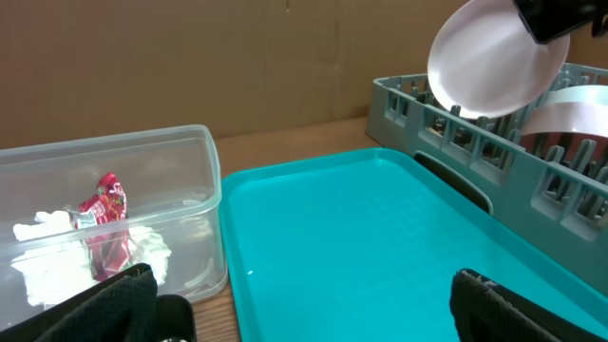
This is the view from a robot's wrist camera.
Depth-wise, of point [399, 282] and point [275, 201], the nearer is point [399, 282].
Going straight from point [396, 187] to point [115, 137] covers fourteen inches.
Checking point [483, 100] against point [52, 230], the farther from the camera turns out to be point [483, 100].
